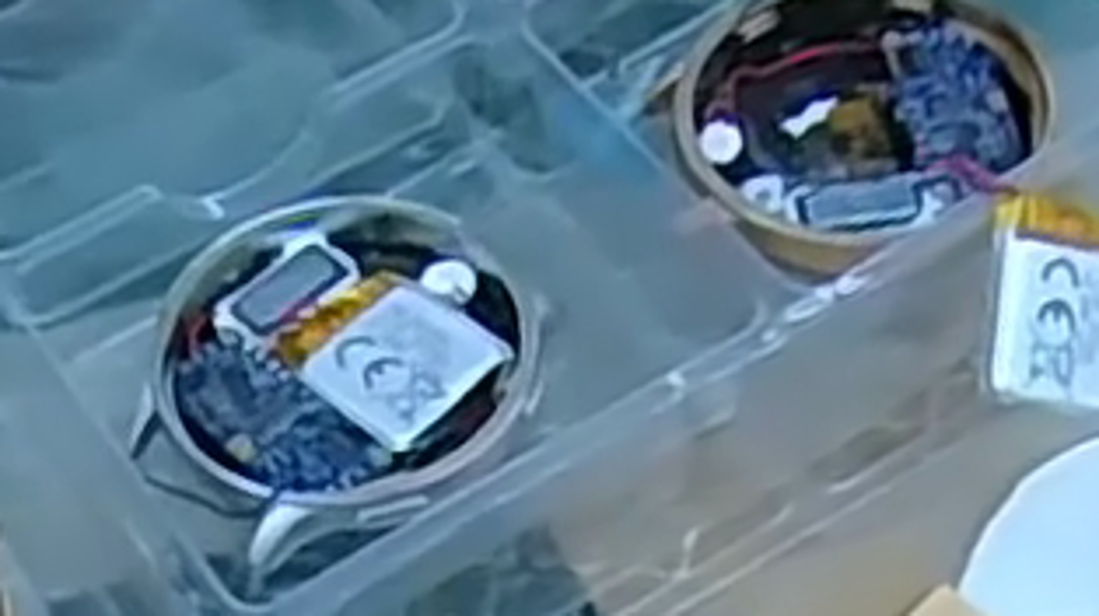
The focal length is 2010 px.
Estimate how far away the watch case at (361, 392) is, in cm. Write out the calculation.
Edge pixels: (135, 459), (444, 213)
Real span ≈ 4.6 cm
Apparent span = √((444 − 135)² + (459 − 213)²) = 395 px
Depth = focal length × real span / apparent span = 2010 × 4.6 / 395 = 23.4 cm
